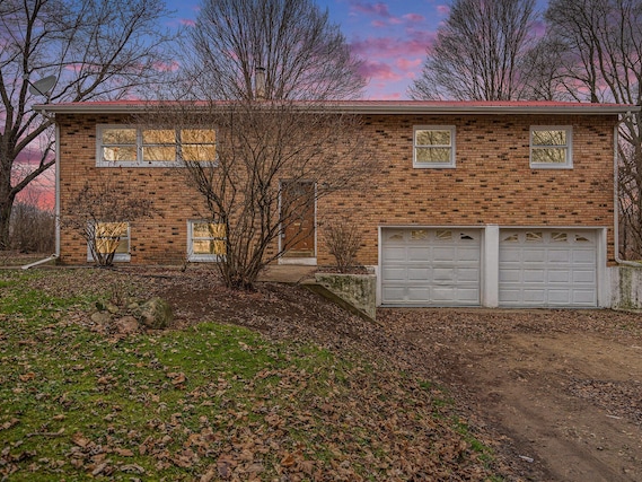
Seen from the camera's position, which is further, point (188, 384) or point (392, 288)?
point (392, 288)

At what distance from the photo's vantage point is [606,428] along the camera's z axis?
508 cm

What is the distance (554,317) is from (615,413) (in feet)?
20.7

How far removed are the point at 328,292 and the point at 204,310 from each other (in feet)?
11.4

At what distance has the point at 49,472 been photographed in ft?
9.31

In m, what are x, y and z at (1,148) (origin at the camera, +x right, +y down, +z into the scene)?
(-13.03, -3.78, 19.18)

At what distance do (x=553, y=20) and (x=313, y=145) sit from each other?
68.1 feet

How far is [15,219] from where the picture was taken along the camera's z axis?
17999mm

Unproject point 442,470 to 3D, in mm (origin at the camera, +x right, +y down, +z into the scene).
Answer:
(1055, 1980, 3940)

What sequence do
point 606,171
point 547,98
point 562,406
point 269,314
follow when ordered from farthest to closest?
point 547,98 > point 606,171 > point 269,314 > point 562,406

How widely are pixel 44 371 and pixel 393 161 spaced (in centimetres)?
1000

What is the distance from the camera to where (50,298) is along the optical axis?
652 cm

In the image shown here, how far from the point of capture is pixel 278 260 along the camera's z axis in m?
12.5

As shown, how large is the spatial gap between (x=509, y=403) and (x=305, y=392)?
9.73ft

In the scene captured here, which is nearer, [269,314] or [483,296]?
[269,314]

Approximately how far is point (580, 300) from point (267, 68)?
52.9 ft

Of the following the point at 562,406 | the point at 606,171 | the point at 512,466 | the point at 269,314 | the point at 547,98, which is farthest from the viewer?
the point at 547,98

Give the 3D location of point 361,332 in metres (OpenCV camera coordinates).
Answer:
(0.73, 1.63, 8.20)

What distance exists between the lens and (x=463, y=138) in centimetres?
1246

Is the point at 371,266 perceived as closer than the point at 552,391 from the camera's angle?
No

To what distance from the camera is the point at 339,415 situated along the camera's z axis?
439 centimetres

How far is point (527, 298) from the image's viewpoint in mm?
12593

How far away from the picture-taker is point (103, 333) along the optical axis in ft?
17.1
